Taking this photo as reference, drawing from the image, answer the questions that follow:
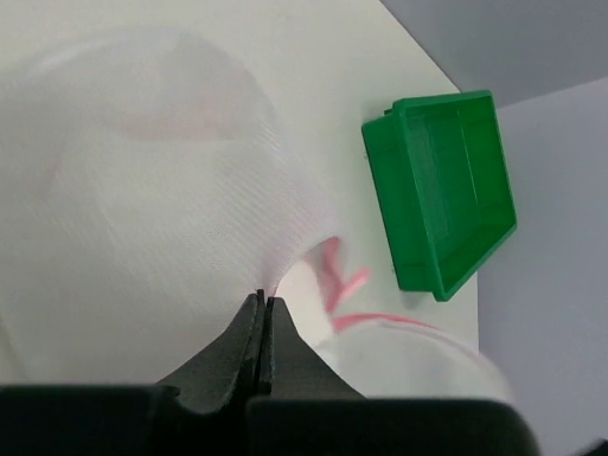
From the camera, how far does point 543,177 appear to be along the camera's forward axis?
0.841m

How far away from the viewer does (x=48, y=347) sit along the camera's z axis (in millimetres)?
253

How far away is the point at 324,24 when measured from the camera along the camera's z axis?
0.541 meters

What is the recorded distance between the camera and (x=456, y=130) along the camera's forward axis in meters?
0.828

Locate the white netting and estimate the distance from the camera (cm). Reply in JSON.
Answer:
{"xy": [122, 211], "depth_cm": 27.4}

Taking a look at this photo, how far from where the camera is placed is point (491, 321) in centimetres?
83.7

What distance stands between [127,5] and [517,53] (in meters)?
0.652

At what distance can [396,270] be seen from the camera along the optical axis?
597 millimetres

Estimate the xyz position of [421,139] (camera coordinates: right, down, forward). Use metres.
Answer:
(0.177, -0.134, 0.717)

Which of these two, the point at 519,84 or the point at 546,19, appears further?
the point at 519,84

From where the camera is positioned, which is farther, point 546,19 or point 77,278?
point 546,19

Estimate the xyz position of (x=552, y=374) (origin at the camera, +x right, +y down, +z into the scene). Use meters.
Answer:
(0.406, 0.240, 0.755)

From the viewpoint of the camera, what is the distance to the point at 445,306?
70.7cm

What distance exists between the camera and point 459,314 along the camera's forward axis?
0.748 m

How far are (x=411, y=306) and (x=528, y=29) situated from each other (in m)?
0.454

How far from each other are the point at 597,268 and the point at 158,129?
0.730m

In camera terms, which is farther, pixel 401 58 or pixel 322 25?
pixel 401 58

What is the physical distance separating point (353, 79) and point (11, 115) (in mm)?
407
